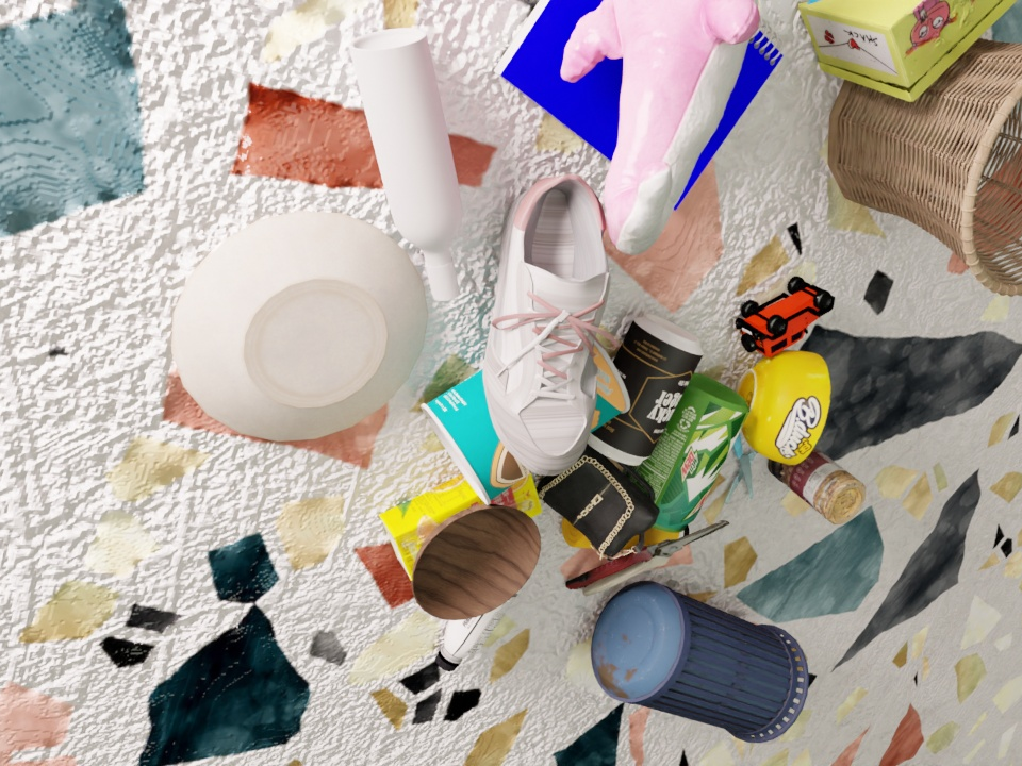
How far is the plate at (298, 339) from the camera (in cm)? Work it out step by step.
Endpoints: (172, 325), (427, 325)
Physical size ~ 19.1 cm
Size in the image = 427 - 172 = 255 px
Focal length ~ 980 px
Depth = focal length * physical size / size in the image = 980 * 19.1 / 255 = 73.4 cm
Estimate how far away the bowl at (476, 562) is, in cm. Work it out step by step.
Endpoints: (415, 562), (537, 562)
Physical size ~ 10.6 cm
Size in the image = 537 - 415 = 122 px
Depth = focal length * physical size / size in the image = 980 * 10.6 / 122 = 85.1 cm
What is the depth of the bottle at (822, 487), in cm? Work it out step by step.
Endpoints: (770, 460), (845, 523)
Physical size ~ 10.8 cm
Size in the image = sqrt((845 - 770)**2 + (523 - 460)**2) = 98 px
Depth = focal length * physical size / size in the image = 980 * 10.8 / 98 = 108.0 cm
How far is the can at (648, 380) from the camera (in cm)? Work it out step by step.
Endpoints: (673, 324), (607, 458)
Physical size ~ 13.9 cm
Size in the image = sqrt((673 - 607)**2 + (458 - 324)**2) = 149 px
Depth = focal length * physical size / size in the image = 980 * 13.9 / 149 = 91.4 cm
